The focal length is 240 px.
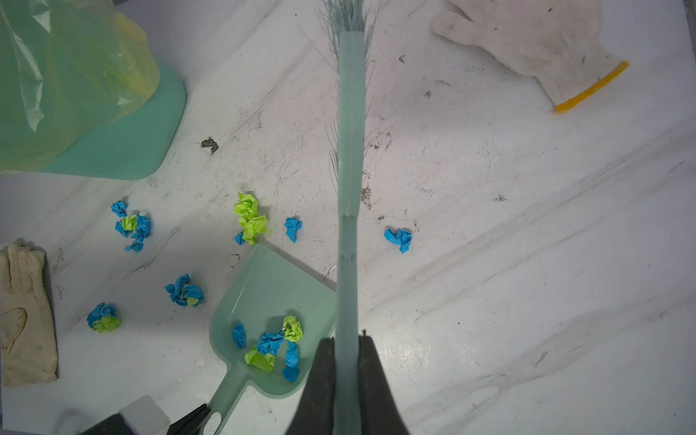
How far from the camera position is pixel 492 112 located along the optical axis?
0.942 ft

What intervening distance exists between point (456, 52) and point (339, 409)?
0.356 metres

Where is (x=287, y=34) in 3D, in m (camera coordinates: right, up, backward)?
(-0.082, 0.238, -0.354)

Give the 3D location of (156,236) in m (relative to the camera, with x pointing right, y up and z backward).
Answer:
(-0.304, -0.040, -0.397)

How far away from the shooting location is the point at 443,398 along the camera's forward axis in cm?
28.8

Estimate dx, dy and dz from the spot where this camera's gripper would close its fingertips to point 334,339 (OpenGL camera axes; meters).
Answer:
(-0.002, 0.008, 0.009)

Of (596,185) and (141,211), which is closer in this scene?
(596,185)

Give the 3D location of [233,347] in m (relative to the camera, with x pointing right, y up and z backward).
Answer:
(-0.152, -0.178, -0.338)

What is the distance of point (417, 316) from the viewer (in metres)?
0.298

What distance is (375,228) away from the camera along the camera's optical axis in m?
0.314

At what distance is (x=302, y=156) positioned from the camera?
342 mm

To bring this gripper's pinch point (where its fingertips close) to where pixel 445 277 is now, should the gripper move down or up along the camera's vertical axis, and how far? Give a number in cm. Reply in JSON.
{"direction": "down", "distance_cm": 2.5}

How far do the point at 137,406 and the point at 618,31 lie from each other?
54.9 cm

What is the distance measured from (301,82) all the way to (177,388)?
470 mm

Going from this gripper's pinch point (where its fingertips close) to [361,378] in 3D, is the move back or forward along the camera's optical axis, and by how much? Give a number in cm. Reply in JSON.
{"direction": "back", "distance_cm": 2.2}

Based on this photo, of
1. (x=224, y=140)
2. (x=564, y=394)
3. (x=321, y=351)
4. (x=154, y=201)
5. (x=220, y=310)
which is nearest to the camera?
(x=321, y=351)

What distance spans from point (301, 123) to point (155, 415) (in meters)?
0.314

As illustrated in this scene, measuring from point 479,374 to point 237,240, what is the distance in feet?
1.123

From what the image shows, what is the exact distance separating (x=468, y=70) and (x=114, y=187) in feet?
1.885

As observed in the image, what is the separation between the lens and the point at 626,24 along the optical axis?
0.850ft

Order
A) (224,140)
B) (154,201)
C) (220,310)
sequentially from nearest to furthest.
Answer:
(220,310)
(224,140)
(154,201)

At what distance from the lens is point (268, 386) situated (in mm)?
297

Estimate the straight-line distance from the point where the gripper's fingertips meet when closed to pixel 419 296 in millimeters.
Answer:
230

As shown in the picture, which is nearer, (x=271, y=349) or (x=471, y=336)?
(x=471, y=336)

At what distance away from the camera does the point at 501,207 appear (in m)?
0.282

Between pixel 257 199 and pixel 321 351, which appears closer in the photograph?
pixel 321 351

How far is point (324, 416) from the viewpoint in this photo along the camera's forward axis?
6.1 centimetres
